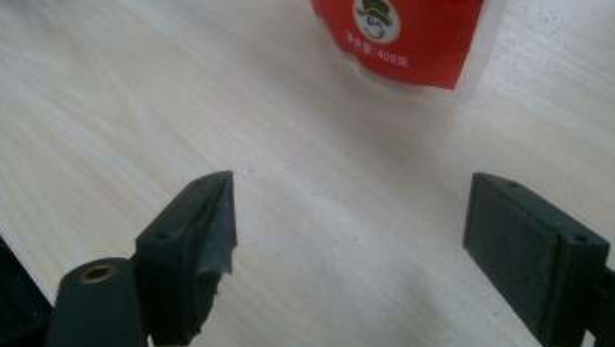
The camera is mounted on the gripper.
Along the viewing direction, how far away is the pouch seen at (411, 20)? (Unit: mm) 131 mm
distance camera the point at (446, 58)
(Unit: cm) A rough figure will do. 14 cm
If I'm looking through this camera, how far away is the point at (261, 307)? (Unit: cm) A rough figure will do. 13 cm
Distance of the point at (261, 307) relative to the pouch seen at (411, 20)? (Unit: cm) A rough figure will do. 12 cm
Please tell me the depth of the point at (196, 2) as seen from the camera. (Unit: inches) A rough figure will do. 8 in
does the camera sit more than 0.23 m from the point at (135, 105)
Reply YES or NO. NO
